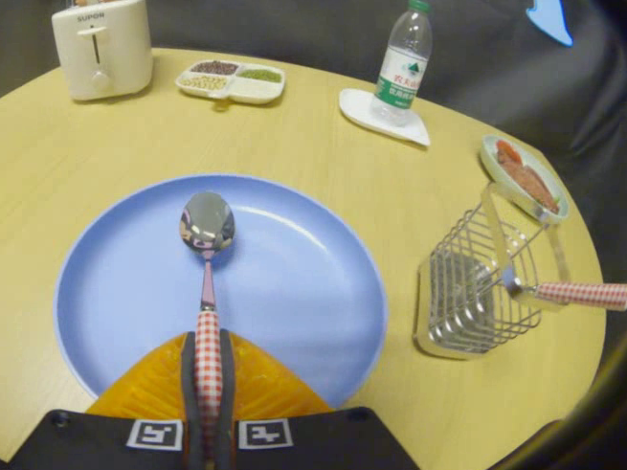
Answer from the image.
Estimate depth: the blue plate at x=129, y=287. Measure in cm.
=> 17.4 centimetres
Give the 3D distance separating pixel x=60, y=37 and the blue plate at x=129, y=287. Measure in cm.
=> 37.7 centimetres
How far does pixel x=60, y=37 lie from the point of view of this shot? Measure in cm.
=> 21.7 centimetres
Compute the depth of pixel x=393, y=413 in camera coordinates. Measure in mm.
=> 176 millimetres
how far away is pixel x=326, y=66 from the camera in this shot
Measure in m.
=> 0.630 metres
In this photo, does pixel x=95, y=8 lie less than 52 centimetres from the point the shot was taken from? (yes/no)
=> yes
